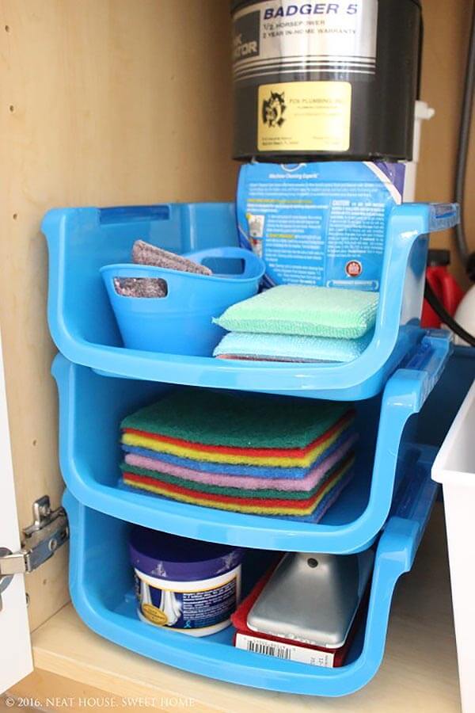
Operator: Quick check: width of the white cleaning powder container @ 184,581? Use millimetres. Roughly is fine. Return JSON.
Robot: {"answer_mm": 96}
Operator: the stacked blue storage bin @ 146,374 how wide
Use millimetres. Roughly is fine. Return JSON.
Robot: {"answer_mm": 321}
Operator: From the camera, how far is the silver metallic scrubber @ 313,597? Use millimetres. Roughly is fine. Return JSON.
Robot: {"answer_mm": 824}
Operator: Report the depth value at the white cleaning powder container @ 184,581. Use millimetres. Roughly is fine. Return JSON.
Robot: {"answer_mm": 827}
